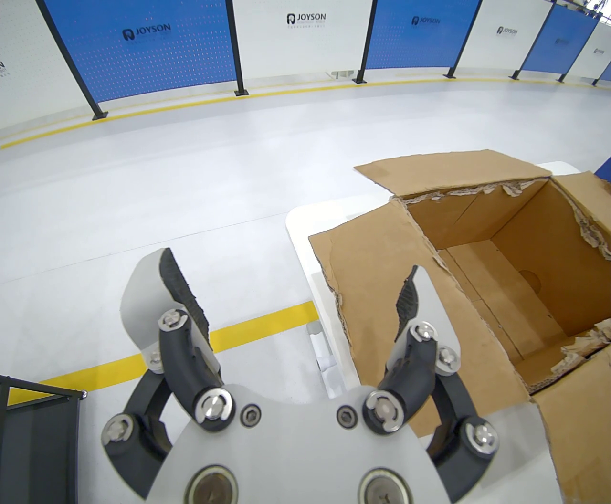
> If you measured straight from the point at (x=108, y=289) to the point at (x=437, y=58) with a ruler, what would you get, in meters? Return JSON.
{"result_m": 4.18}
> If you measured straight from the point at (x=309, y=314) to the point at (x=246, y=225) with a ruler, what would you get, in meters? Return JSON.
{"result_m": 0.64}
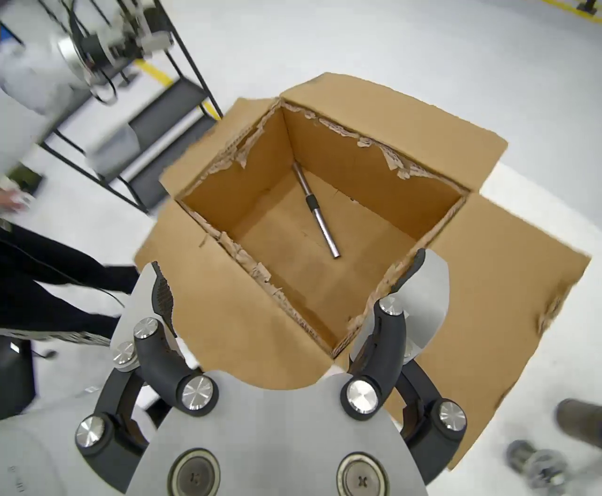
> If you measured straight from the point at (x=243, y=196) to the point at (x=93, y=365) with a ruler, what would you get, in meters? Return JSON.
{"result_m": 1.43}
> If you measured straight from the point at (x=224, y=18) to the point at (x=360, y=49) with a ruler, what would you get, in meters? Return JSON.
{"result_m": 1.60}
